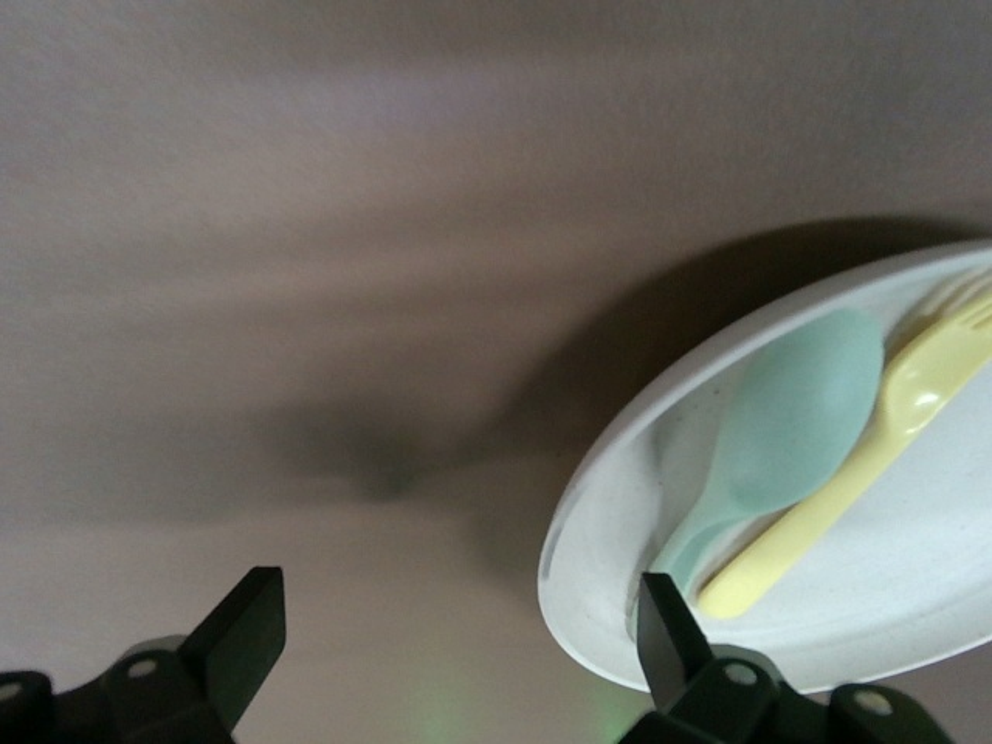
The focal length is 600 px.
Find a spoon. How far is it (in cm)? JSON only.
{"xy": [797, 414], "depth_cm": 14.6}
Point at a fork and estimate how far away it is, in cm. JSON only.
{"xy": [935, 365], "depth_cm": 15.6}
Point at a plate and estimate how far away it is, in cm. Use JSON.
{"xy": [890, 595], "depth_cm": 23.2}
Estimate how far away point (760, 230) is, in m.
0.140
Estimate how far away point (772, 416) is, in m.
0.149
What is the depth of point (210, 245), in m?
0.129
